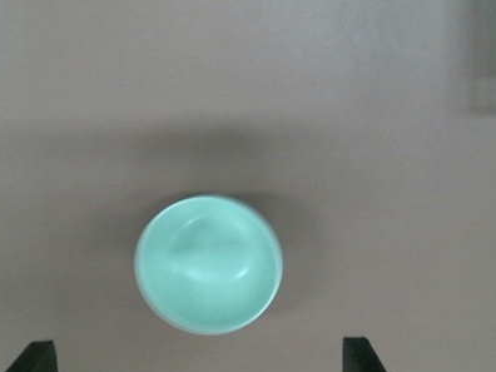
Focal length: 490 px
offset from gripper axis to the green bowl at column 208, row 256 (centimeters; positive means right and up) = (-1.0, -6.6)
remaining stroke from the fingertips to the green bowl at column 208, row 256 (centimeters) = 32.7
